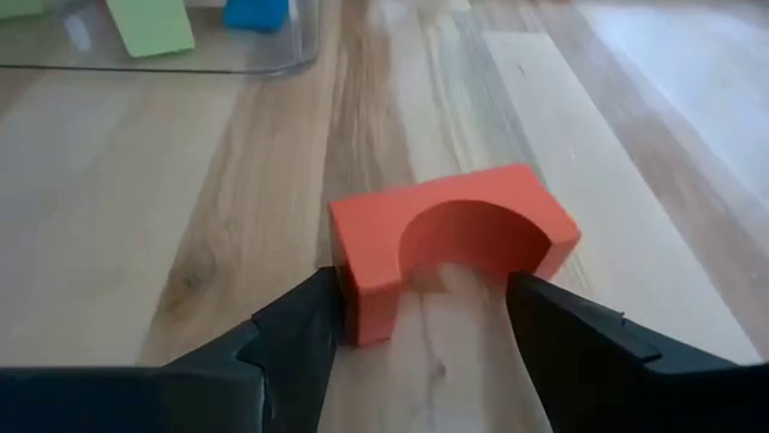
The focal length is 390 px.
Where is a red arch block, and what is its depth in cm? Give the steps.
Position in the image: (482, 220)
Endpoints: (345, 273), (575, 226)
Size in pixels = sqrt((575 - 345)^2 + (273 - 226)^2) = 235 px
Physical size ≈ 6.2 cm
Depth = focal length * physical size / size in pixels = 390 * 6.2 / 235 = 10.3 cm
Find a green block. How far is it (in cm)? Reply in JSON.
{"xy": [153, 22], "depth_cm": 18.3}
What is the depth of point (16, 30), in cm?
20.4
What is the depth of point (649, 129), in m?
0.189
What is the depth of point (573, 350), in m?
0.075
